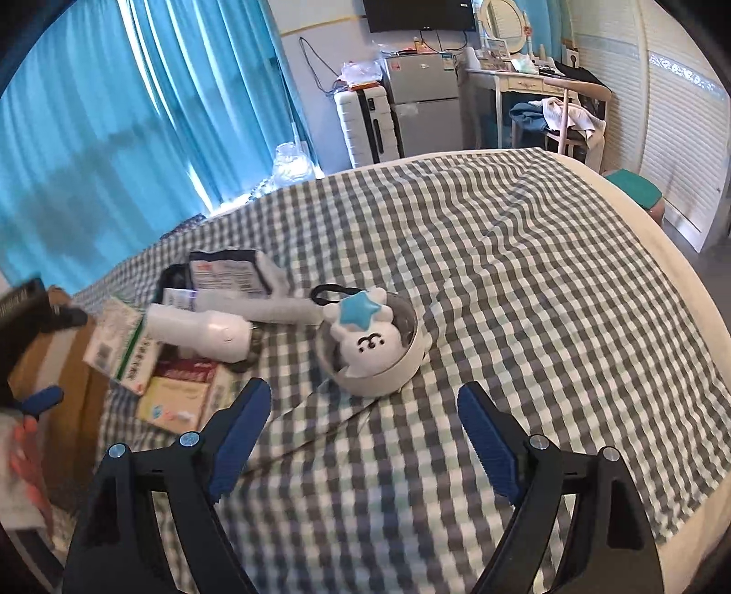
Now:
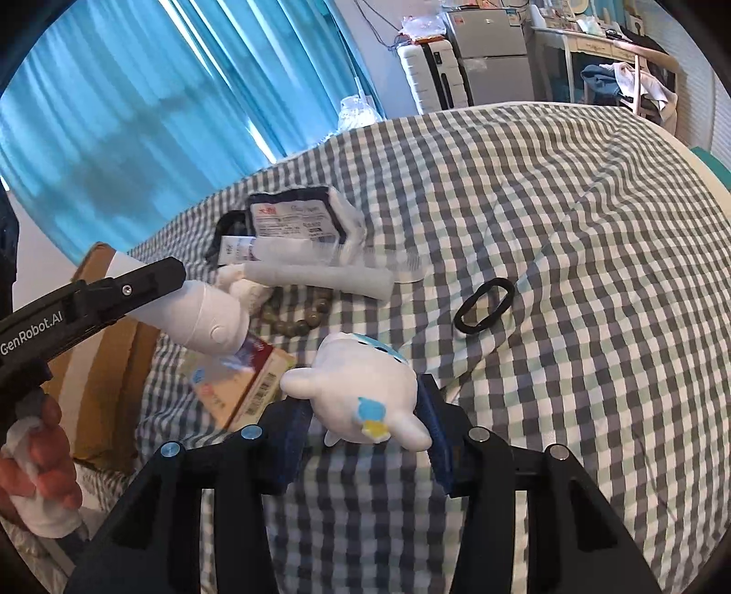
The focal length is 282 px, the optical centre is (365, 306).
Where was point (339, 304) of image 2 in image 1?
[267, 350]
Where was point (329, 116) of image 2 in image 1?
[265, 161]
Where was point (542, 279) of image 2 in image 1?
[436, 321]
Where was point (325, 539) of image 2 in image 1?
[277, 546]
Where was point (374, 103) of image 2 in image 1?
[308, 150]
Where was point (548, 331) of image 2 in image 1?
[443, 361]
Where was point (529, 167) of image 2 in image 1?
[433, 219]
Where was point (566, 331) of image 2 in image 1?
[459, 359]
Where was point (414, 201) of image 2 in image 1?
[328, 258]
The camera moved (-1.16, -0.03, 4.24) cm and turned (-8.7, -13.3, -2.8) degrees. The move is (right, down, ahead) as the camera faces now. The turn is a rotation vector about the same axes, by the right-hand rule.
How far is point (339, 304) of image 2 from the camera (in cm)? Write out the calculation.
Match in image 1: (267, 350)
Lens distortion: small
Corrected for the turn = (267, 350) rotated by (8.7, 13.3, 2.8) degrees = (336, 303)
Parallax in x = 336 − 339 = -3 px, too small to triangulate
Estimated depth ≈ 22.2 cm
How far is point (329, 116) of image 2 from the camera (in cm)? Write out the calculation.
Match in image 1: (265, 161)
Lens distortion: too large to triangulate
Estimated depth ≈ 165.9 cm
